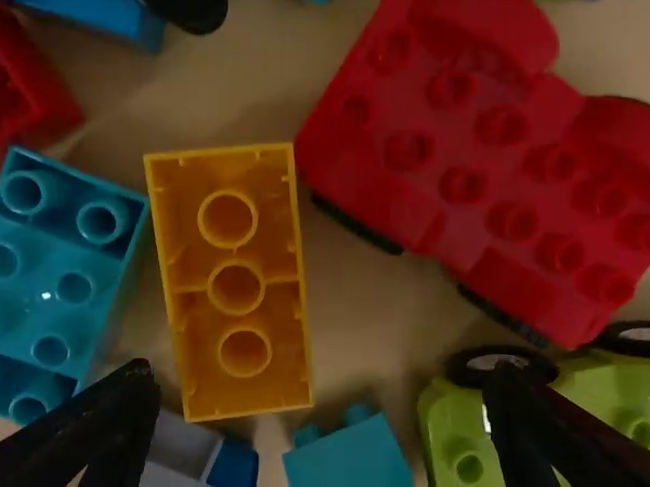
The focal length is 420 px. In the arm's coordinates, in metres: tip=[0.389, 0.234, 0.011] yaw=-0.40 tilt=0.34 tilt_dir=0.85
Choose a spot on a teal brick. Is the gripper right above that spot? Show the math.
Teal brick: at (43, 281)
Where the gripper would land: (316, 368)
Error right in the image ≈ -0.062 m
Error up in the image ≈ 0.023 m
Image right, in the arm's axes = (cos(yaw), sin(yaw)) = (cos(-0.40), sin(-0.40)) = (0.921, -0.389)
Image up, in the arm's axes = (-sin(yaw), cos(yaw)) = (0.389, 0.921)
Move = error right × image right + error up × image up = -0.062 × (0.921, -0.389) + 0.023 × (0.389, 0.921) = (-0.048, 0.045) m
New position = tip + move = (0.389, 0.234) + (-0.048, 0.045) = (0.341, 0.279) m
Length of the move = √((-0.048)² + 0.045²) = 0.066 m
Lined up (within 0.02 m)? 0.066 ≥ 0.02, so no
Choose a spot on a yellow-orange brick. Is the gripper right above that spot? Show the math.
Yellow-orange brick: at (235, 281)
Where the gripper would land: (316, 368)
Error right in the image ≈ -0.020 m
Error up in the image ≈ 0.021 m
Image right, in the arm's axes = (cos(yaw), sin(yaw)) = (cos(-0.40), sin(-0.40)) = (0.921, -0.389)
Image up, in the arm's axes = (-sin(yaw), cos(yaw)) = (0.389, 0.921)
Move = error right × image right + error up × image up = -0.020 × (0.921, -0.389) + 0.021 × (0.389, 0.921) = (-0.010, 0.027) m
New position = tip + move = (0.389, 0.234) + (-0.010, 0.027) = (0.379, 0.261) m
Length of the move = √((-0.010)² + 0.027²) = 0.029 m
Lined up (within 0.02 m)? 0.029 ≥ 0.02, so no
